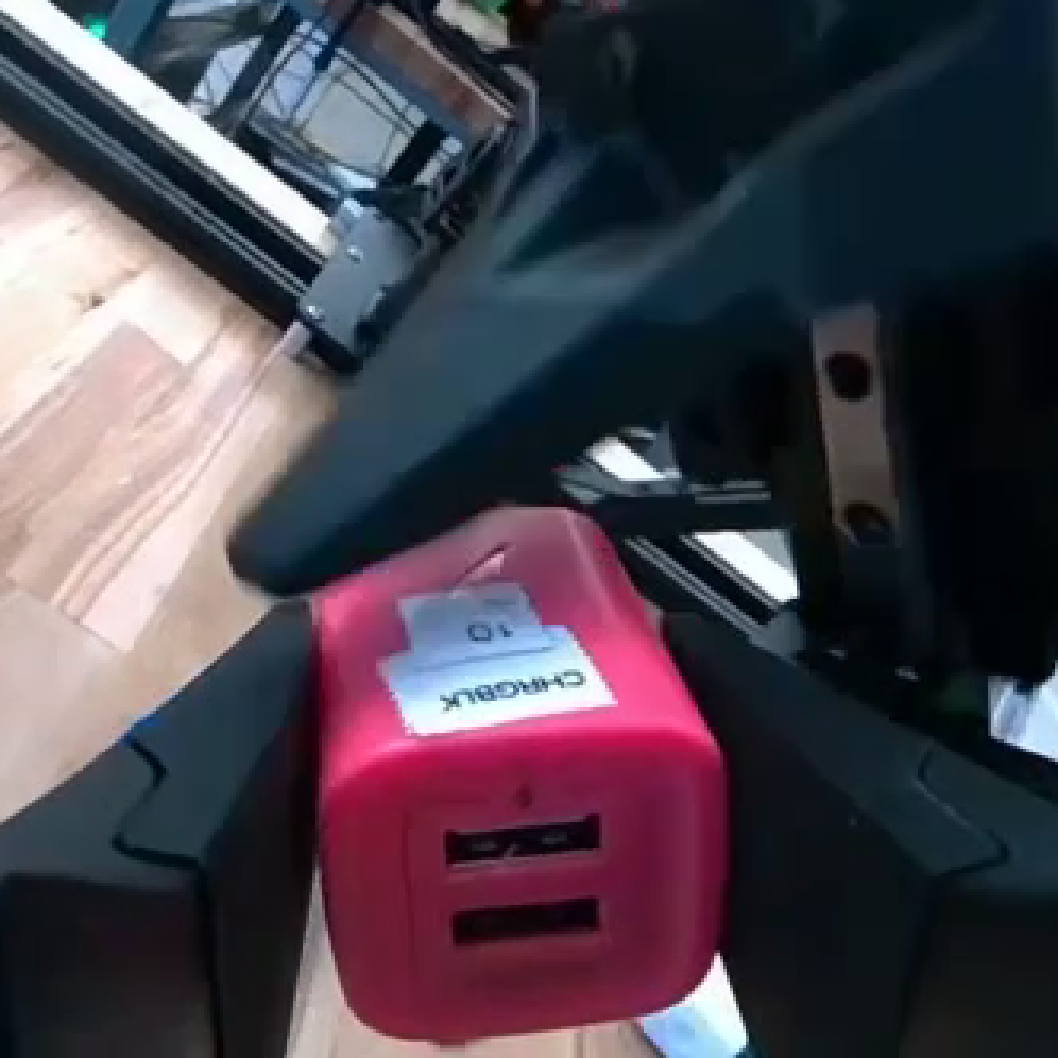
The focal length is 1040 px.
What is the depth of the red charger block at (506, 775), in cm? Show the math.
Real span ≈ 3.1 cm
Edge pixels: (322, 778), (720, 772)
Span in pixels = sqrt((720 - 322)^2 + (778 - 772)^2) = 398 px
Distance = focal length * real span / span in pixels = 1040 * 3.1 / 398 = 8.1 cm
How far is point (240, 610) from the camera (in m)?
0.364
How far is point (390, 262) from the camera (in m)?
0.569
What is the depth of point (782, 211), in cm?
9.1
